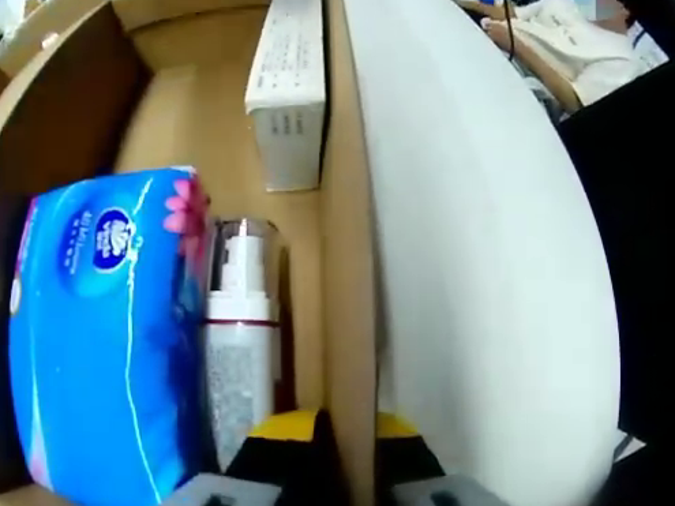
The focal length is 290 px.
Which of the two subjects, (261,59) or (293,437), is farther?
(261,59)

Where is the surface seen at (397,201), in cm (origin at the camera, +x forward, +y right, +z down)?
(15.9, 3.4, -3.0)

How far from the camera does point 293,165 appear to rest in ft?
0.414

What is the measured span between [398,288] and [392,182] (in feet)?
0.205

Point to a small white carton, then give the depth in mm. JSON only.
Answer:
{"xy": [287, 89], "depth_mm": 92}

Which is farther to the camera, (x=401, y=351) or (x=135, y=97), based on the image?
(x=135, y=97)

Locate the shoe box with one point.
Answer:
(349, 295)

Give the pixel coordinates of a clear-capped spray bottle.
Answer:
[242, 348]

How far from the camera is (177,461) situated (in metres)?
0.061

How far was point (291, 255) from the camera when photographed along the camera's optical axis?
137mm

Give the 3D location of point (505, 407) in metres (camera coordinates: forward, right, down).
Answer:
(0.131, 0.101, 0.088)

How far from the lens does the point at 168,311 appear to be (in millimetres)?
77

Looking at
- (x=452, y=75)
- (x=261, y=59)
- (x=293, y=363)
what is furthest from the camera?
(x=452, y=75)

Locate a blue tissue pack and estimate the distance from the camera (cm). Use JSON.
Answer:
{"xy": [109, 340], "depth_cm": 6.4}

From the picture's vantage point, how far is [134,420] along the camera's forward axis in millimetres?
59

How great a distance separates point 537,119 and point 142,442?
361 mm

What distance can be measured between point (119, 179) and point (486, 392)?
20.2 cm

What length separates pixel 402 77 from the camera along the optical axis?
7.75 inches

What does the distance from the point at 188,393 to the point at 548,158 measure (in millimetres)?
298

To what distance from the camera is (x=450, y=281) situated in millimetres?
149

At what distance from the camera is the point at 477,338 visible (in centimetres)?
14.1
